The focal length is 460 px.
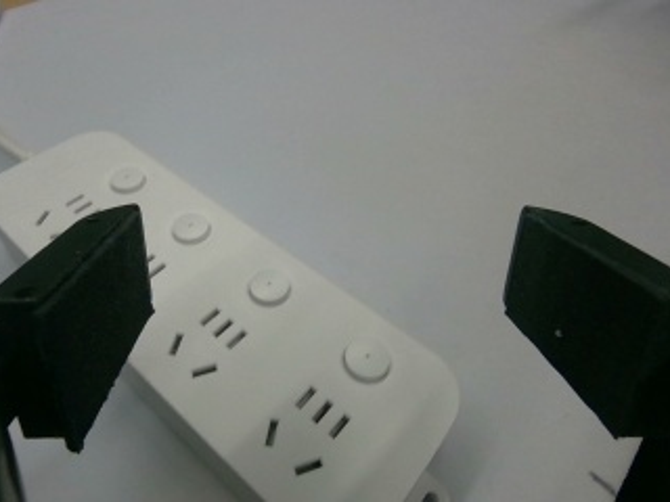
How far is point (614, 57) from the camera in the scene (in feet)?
1.180

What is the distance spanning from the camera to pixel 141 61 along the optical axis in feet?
1.050

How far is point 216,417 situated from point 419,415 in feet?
0.196

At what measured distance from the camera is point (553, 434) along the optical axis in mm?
167

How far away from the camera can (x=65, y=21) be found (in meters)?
0.358

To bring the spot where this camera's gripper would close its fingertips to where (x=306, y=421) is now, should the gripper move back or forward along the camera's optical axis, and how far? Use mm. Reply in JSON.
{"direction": "forward", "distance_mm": 25}

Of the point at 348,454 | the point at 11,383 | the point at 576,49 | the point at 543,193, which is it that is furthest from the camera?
the point at 576,49

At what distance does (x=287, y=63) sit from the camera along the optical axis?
1.078 ft

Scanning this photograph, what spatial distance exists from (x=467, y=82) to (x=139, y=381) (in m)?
0.286

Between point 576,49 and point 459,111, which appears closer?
point 459,111

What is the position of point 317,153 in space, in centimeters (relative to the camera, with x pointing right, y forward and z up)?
(-1.1, 26.1, 5.6)

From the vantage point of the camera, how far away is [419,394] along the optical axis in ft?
0.463

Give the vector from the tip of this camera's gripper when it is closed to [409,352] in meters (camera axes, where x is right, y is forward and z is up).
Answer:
(0.028, 0.042, -0.038)

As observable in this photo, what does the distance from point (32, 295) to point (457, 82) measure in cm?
31.4

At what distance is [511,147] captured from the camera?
0.276 metres

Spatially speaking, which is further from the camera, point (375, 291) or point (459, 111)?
point (459, 111)

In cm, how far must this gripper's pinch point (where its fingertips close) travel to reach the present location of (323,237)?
11.2

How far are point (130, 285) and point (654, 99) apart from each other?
361 mm

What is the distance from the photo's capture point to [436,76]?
32.7 cm

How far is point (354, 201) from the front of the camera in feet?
0.779

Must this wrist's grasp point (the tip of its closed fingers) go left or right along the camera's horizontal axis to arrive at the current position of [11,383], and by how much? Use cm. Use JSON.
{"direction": "left", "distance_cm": 4.5}

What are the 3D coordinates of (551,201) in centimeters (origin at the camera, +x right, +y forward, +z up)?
(11.3, 24.7, 2.6)

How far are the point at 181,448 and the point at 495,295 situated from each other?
0.464ft

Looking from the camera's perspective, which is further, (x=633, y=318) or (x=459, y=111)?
(x=459, y=111)

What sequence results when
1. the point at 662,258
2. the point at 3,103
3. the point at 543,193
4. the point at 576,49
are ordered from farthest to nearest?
1. the point at 576,49
2. the point at 3,103
3. the point at 543,193
4. the point at 662,258

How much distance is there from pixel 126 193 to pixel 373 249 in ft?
0.371

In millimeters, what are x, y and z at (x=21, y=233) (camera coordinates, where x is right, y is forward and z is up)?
(-121, 166, 7)
